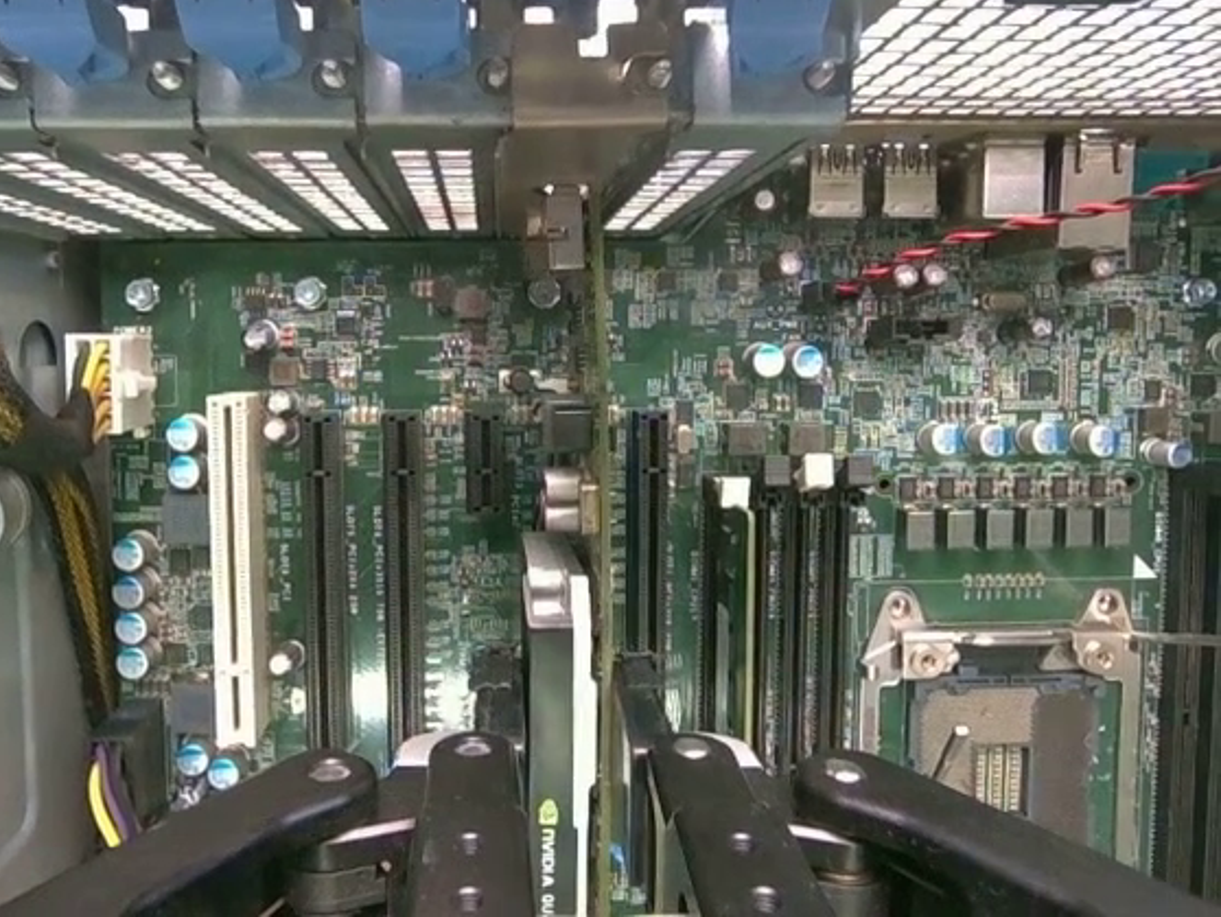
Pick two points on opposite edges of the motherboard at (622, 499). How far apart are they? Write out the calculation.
Real span ≈ 27.8 cm
Edge pixels: (113, 468), (1168, 533)
Span in pixels = sqrt((1168 - 113)^2 + (533 - 468)^2) = 1057 px
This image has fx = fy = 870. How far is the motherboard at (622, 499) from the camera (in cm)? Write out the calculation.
Distance from the camera = focal length * real span / span in pixels = 870 * 27.8 / 1057 = 22.9 cm
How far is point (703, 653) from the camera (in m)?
0.223
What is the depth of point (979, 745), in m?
0.227
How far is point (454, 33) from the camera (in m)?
0.098
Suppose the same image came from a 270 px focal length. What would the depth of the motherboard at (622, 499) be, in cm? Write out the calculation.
Distance from the camera = focal length * real span / span in pixels = 270 * 27.8 / 1057 = 7.1 cm
